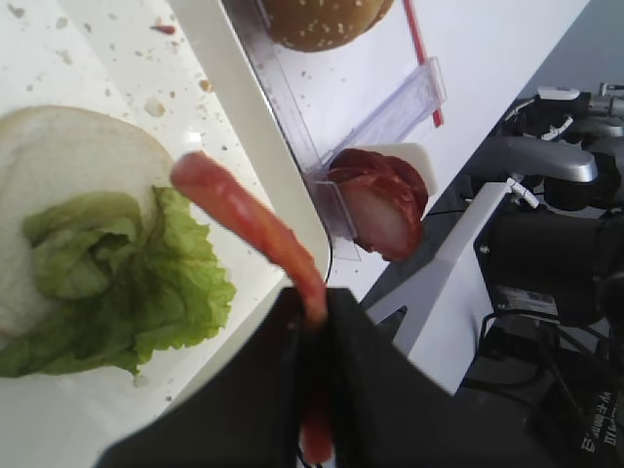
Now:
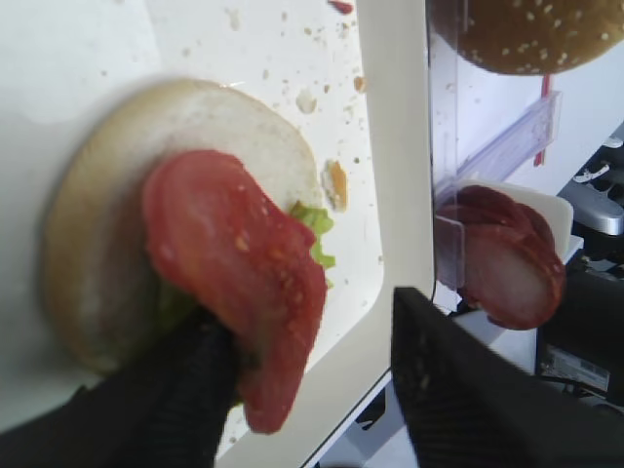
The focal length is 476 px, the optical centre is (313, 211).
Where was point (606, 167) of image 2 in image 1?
[570, 119]
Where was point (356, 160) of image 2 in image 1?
[224, 147]
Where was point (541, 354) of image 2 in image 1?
[495, 296]
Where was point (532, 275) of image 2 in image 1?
[390, 208]
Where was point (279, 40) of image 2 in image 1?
[112, 65]
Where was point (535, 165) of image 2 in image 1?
[436, 126]
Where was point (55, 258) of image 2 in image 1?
out of view
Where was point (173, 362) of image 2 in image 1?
on the gripper
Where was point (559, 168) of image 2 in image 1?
[468, 125]
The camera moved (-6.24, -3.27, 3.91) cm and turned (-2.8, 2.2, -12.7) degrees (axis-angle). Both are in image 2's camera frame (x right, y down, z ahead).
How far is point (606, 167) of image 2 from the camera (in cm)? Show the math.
In image 1: (570, 119)
Lens distortion: small
Corrected for the turn = (570, 119) rotated by (2.8, -2.2, 12.7) degrees = (565, 153)
Parallax in x = 565 - 606 = -41 px
Pixels from centre = 565 - 313 = 252 px
Depth = (focal length * move right - pixels from centre * move ahead) / parallax = (476 * (-6.24) - 252 * 3.91) / (-41) = (-2970.24 - 985.32) / (-41) = -3955.56 / (-41) = 96.5 cm
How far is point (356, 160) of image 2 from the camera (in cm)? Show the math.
In image 1: (224, 147)
Lens distortion: small
Corrected for the turn = (224, 147) rotated by (2.8, -2.2, 12.7) degrees = (223, 102)
Parallax in x = 223 - 356 = -133 px
Pixels from centre = 223 - 313 = -90 px
Depth = (focal length * move right - pixels from centre * move ahead) / parallax = (476 * (-6.24) - (-90) * 3.91) / (-133) = (-2970.24 - (-351.9)) / (-133) = -2618.34 / (-133) = 19.7 cm
